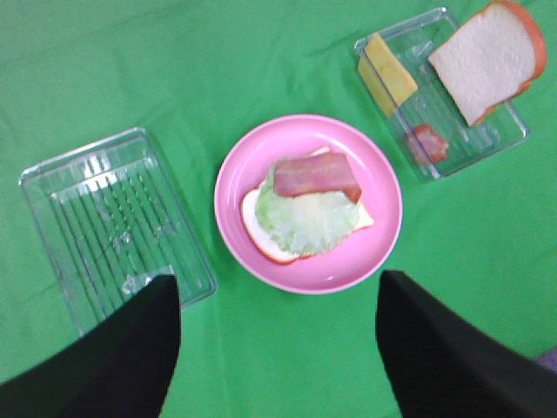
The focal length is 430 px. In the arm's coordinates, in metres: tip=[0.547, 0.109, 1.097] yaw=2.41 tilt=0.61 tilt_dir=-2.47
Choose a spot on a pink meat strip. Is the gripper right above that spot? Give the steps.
Pink meat strip: at (325, 171)
Where the gripper would land: (231, 297)
Error right in the picture ≈ 0.094 m
Error up in the picture ≈ 0.130 m
Picture right, in the arm's axes = (cos(yaw), sin(yaw)) = (cos(2.41), sin(2.41)) = (-0.744, 0.668)
Picture up, in the arm's axes = (-sin(yaw), cos(yaw)) = (-0.668, -0.744)
Move = error right × picture right + error up × picture up = 0.094 × (-0.744, 0.668) + 0.130 × (-0.668, -0.744) = (-0.157, -0.034) m
Goal = tip + move = (0.547, 0.109) + (-0.157, -0.034) = (0.390, 0.075) m
Distance to move = √((-0.157)² + (-0.034)²) = 0.161 m
Lined up (within 0.02 m)? 0.161 ≥ 0.02, so no
